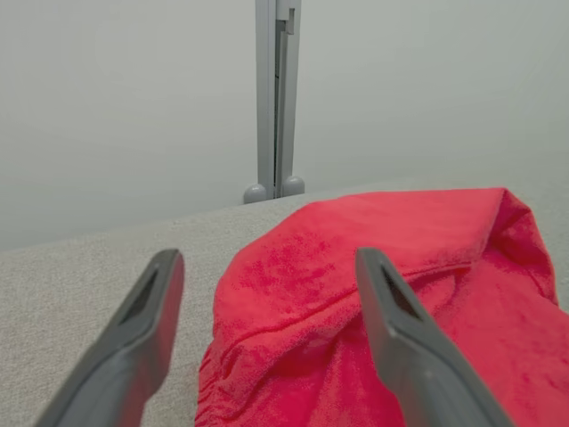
At which pixel can you see the cloth, and how far away, in inches? Format: JSON
Answer:
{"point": [511, 354], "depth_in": 7.6}
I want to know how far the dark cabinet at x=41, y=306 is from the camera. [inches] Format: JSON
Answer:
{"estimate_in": null}
